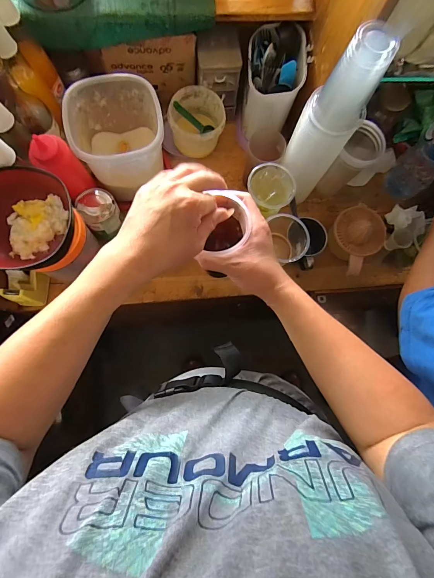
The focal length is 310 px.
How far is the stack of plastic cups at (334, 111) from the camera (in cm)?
54.2
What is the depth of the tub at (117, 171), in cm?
60.7
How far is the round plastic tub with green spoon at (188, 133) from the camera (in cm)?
69.1
